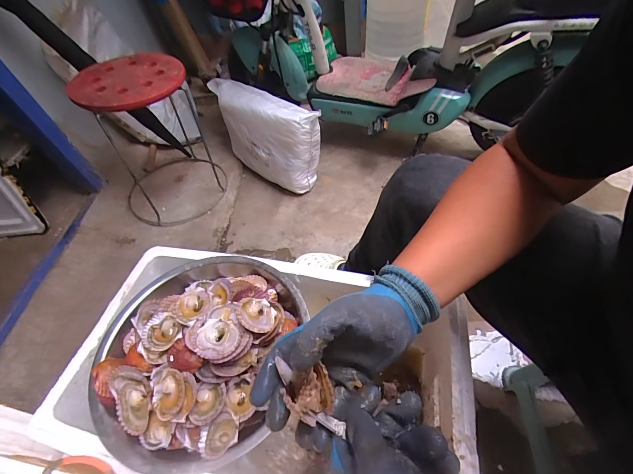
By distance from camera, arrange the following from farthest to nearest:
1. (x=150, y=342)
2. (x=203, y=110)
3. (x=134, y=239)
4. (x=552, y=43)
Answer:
(x=203, y=110) → (x=134, y=239) → (x=552, y=43) → (x=150, y=342)

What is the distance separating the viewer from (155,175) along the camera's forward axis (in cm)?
132.8

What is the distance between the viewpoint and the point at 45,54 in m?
1.046

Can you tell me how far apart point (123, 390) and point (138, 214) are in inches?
32.67

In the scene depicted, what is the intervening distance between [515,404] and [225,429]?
0.625 metres

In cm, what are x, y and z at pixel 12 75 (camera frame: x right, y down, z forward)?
(-89.8, -47.8, 94.8)

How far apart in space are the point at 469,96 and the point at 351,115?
0.402 metres

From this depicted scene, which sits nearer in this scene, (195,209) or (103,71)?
(103,71)

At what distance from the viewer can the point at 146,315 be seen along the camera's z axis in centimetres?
58.8

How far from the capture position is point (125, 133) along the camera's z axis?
1.386 m

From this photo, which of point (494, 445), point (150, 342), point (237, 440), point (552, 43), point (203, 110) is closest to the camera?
point (237, 440)

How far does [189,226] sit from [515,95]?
1.132 meters

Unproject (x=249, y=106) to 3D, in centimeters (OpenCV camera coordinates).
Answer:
(-24.0, -46.8, 115.4)

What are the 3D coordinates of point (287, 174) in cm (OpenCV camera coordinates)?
(-10.5, -22.6, 115.5)

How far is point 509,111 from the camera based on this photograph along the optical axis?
3.259 feet

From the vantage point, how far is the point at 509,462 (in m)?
0.647

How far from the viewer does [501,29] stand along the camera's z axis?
0.798m

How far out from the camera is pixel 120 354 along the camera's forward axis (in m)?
0.620

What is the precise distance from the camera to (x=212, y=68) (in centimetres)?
182.1

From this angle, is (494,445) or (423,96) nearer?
(494,445)

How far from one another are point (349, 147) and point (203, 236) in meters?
0.702

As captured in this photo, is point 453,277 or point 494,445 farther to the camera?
point 494,445

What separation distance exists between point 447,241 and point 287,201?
937mm
